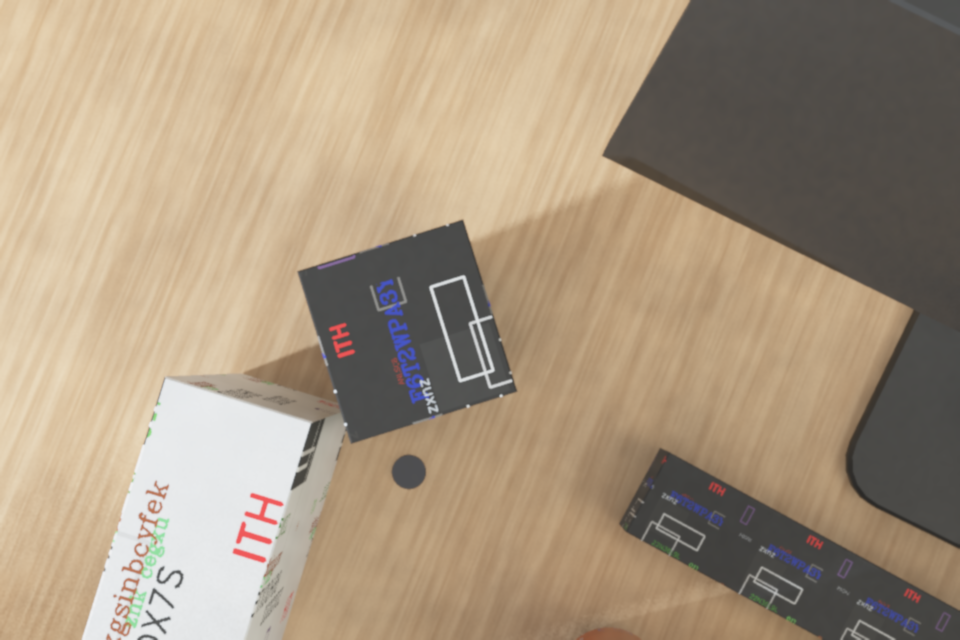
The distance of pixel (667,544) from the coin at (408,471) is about 14.0 centimeters.
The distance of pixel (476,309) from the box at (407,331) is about 2.9 centimeters.
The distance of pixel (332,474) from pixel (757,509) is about 21.9 centimeters.
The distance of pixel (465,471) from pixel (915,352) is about 24.2 centimeters.
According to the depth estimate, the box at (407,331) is 62.5 centimeters from the camera.
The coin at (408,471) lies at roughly 82.1 centimeters from the camera.
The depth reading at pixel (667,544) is 78.2 centimeters.
